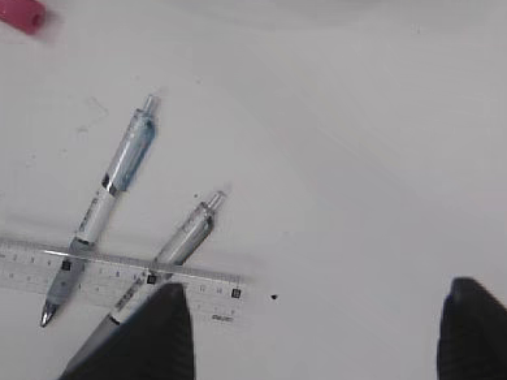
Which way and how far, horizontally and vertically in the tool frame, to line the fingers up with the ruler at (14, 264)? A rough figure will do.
17 centimeters left; 13 centimeters down
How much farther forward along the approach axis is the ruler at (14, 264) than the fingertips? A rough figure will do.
22 centimeters
